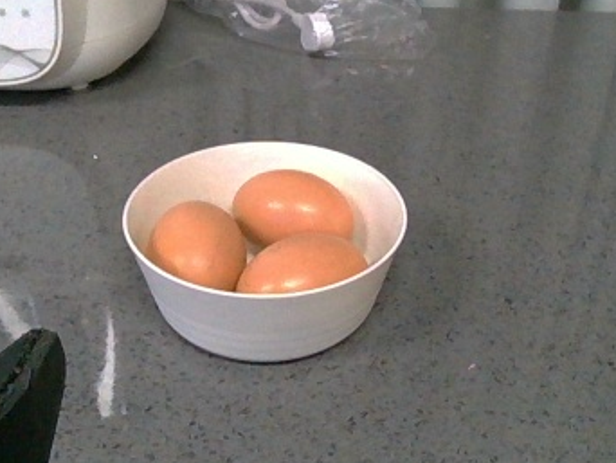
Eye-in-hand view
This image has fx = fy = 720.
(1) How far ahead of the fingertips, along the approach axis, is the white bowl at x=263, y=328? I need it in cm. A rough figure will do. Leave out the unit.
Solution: 13
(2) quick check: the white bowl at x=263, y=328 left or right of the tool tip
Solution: left
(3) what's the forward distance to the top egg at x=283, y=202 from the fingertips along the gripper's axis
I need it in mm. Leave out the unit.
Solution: 203
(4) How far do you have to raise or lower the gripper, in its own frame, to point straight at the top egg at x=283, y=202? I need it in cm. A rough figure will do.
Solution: down: 10
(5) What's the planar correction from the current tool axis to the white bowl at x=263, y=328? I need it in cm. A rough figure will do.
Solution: left: 2 / down: 11
